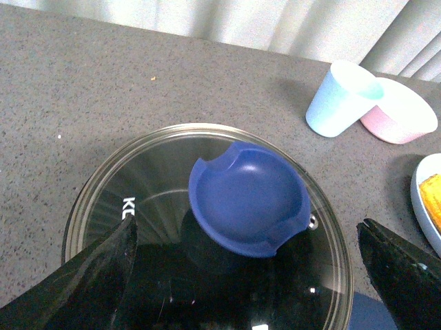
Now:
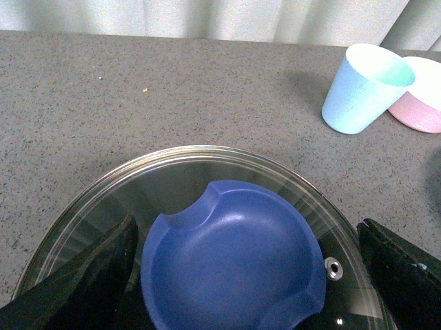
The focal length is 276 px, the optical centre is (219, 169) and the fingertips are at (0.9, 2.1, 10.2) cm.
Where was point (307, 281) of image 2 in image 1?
[297, 213]
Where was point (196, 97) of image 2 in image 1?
[198, 90]
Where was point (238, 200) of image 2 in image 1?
[250, 156]
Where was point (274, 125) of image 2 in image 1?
[265, 122]
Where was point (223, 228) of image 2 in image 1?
[239, 174]
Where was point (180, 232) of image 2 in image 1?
[213, 172]
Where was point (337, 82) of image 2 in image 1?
[321, 91]
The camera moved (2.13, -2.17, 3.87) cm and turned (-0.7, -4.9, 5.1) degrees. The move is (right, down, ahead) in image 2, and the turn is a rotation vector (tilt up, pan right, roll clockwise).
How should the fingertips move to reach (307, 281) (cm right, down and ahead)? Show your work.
Match in image 1: (297, 213)
Lens distortion: small
With the camera's turn undone = (297, 213) rotated by (0.7, 4.9, -5.1) degrees = (327, 202)
Shift in y = 202 - 281 = -79 px
Pixels from centre = 202 - 169 = 33 px
Depth = (focal length * move down - pixels from centre * move ahead) / shift = (276 * (-2.17) - 33 * 3.87) / (-79) = (-598.92 - 127.71) / (-79) = -726.63 / (-79) = 9.2 cm
Right of the camera = (x - centre x) * depth / focal length = (307 - 219) * 9.2 / 276 = 2.9 cm
Down from the camera = (y - centre y) * depth / focal length = (281 - 169) * 9.2 / 276 = 3.7 cm
Offset = (right, down, depth) - fingertips = (2.9, 3.7, 9.2) - (0.9, 2.1, 10.2) = (2.0, 1.6, -1.0) cm
If I closed now, would that point be between the fingertips? maybe
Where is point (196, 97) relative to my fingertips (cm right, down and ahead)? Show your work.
Match in image 1: (198, 90)
Lens distortion: small
With the camera's turn undone = (198, 90) rotated by (0.7, 4.9, -5.1) degrees = (214, 88)
Shift in x = 214 - 196 = 18 px
Pixels from centre = 214 - 219 = -5 px
Depth = (focal length * move right - pixels from centre * move ahead) / shift = (276 * 2.13 - (-5) * 3.87) / 18 = (587.88 - (-19.35)) / 18 = 607.23 / 18 = 33.7 cm
Right of the camera = (x - centre x) * depth / focal length = (196 - 219) * 33.7 / 276 = -2.8 cm
Down from the camera = (y - centre y) * depth / focal length = (97 - 169) * 33.7 / 276 = -8.8 cm
Offset = (right, down, depth) - fingertips = (-2.8, -8.8, 33.7) - (0.9, 2.1, 10.2) = (-3.7, -10.9, 23.5) cm
If I closed now, would that point be between the fingertips? no
